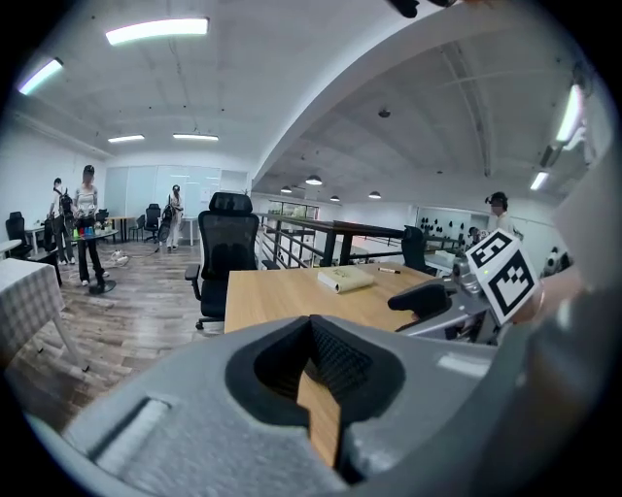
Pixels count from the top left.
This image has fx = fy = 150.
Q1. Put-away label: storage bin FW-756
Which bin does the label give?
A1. Bin FW-756

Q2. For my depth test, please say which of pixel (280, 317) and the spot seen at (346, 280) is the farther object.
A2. spot seen at (346, 280)

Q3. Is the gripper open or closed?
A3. The gripper looks partly open, with a gap between its black fingers and their tips close together.

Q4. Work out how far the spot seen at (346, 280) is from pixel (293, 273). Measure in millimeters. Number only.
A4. 263

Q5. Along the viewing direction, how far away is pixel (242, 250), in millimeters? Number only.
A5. 1251

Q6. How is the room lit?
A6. Brightly, by ceiling lights

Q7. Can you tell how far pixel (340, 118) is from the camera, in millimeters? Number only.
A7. 2812

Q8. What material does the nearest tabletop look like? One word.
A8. Wood

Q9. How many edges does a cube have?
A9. Twelve edges

